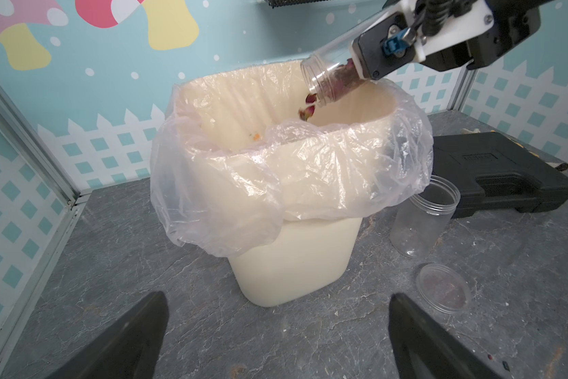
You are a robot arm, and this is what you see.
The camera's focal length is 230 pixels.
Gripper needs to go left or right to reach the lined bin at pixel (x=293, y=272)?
right
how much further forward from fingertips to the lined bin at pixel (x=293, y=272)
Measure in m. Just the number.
0.14
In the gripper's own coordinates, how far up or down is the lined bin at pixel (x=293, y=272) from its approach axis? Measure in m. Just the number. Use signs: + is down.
0.14
